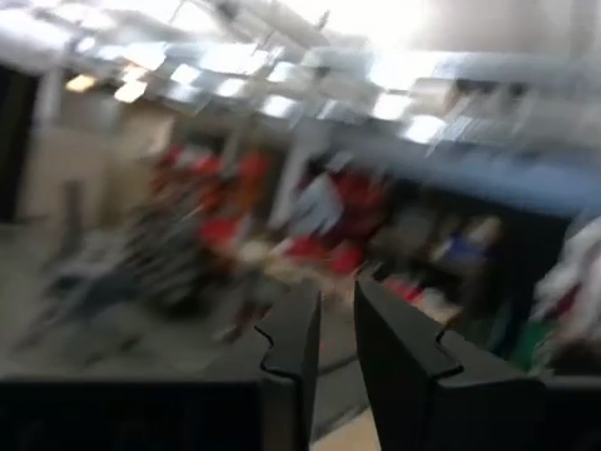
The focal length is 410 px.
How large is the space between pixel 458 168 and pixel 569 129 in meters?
0.951

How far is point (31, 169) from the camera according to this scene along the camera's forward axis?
3.918 meters

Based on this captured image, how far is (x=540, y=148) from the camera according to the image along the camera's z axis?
368.2cm

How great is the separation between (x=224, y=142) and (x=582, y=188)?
340.9cm

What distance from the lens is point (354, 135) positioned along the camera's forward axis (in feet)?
13.882

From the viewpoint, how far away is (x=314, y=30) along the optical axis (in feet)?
11.481

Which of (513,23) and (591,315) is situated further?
(513,23)

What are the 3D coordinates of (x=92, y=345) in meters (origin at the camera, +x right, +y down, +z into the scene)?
(-1.319, 0.757, 2.560)

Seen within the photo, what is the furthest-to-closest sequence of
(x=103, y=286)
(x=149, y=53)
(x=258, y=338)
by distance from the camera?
(x=149, y=53)
(x=103, y=286)
(x=258, y=338)

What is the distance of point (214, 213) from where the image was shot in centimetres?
320.8

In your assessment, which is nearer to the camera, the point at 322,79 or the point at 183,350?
the point at 183,350

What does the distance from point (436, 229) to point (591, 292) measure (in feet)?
6.857

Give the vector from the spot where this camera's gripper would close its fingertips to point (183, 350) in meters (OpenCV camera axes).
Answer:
(-0.822, 0.843, 2.693)

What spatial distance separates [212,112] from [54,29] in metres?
1.614

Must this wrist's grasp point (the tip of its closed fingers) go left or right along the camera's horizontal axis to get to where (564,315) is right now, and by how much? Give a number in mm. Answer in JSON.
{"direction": "right", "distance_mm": 1395}

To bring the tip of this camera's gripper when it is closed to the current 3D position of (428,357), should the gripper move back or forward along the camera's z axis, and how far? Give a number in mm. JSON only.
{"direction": "back", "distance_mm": 45}

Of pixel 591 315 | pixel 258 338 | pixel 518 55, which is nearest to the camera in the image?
pixel 258 338

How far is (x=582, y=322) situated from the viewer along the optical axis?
2.016 m

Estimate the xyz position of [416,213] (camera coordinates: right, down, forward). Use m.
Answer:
(1.182, -0.120, 4.126)

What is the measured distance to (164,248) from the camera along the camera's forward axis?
3.213 metres

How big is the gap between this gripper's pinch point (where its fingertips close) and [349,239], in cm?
415.5

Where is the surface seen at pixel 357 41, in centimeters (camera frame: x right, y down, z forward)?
(51.3, -165.3, 365.2)

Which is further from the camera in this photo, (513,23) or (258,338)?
(513,23)

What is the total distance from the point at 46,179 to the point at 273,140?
224.9 cm

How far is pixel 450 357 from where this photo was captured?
0.063m

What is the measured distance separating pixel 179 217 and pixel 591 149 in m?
3.564

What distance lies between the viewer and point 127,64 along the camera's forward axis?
4.125 m
